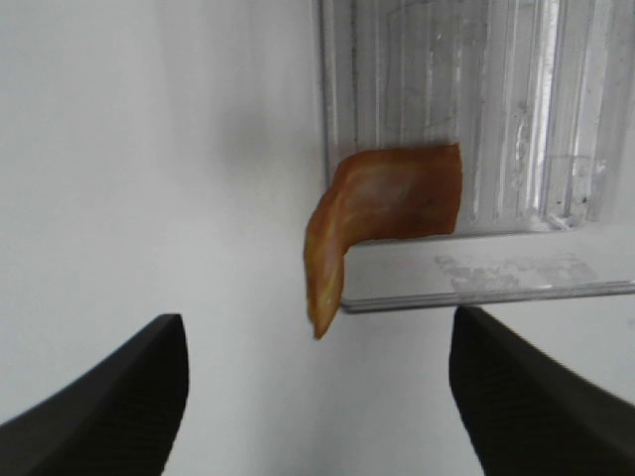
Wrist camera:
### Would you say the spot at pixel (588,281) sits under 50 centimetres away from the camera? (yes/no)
yes

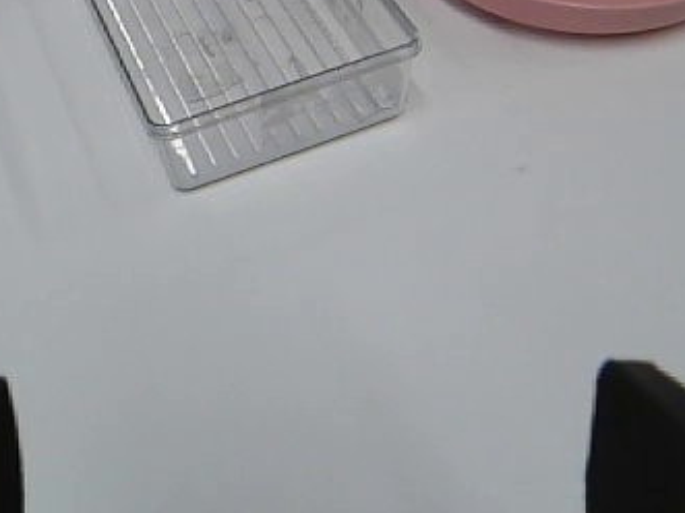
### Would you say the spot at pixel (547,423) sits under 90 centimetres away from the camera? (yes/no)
yes

